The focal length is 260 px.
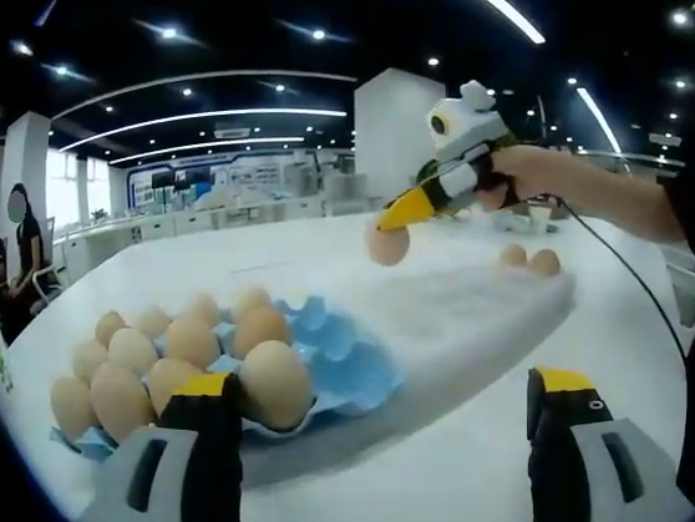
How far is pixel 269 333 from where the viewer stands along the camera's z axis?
157mm

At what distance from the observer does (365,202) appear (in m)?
3.094

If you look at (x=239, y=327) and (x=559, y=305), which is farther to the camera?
(x=559, y=305)

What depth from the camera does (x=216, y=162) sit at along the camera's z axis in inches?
204.54

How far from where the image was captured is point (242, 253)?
571 millimetres

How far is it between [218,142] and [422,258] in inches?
246.56

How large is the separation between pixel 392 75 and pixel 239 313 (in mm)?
3710

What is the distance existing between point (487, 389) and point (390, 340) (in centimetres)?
7.8

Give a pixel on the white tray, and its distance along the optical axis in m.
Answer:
(480, 310), 0.200 m

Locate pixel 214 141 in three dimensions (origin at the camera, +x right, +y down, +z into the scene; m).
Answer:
(-3.119, -2.663, 5.065)

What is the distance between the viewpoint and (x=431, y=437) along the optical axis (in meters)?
0.120

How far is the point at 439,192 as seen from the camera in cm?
21.0

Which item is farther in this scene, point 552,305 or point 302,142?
point 302,142

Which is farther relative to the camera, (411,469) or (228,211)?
(228,211)

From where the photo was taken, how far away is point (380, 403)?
0.415 feet

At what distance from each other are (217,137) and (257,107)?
1.662 meters

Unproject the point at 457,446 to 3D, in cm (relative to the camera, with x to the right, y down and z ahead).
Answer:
(5.7, 10.3, 10.9)

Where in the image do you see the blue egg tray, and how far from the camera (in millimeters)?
(343,366), 159 millimeters

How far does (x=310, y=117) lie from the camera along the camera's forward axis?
193.94 inches
